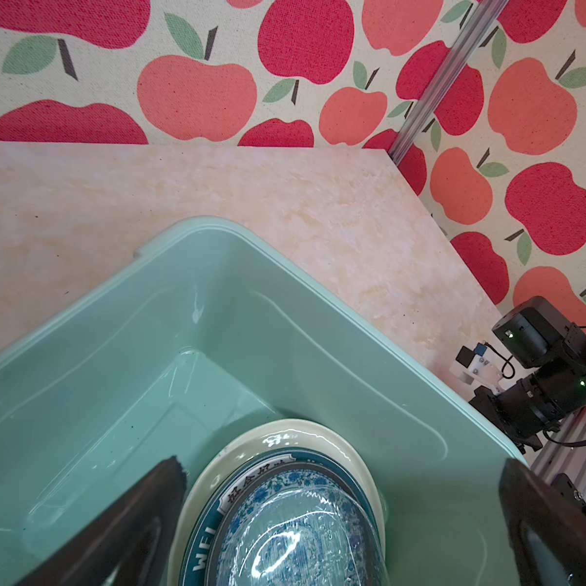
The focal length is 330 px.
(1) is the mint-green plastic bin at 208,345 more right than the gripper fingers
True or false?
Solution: False.
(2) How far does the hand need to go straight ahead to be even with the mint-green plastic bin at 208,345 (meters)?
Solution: 0.252m.
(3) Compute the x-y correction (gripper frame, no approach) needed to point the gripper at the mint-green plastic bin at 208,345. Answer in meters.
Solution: Left: 0.155m, down: 0.141m.
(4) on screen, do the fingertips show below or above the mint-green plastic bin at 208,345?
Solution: Below.
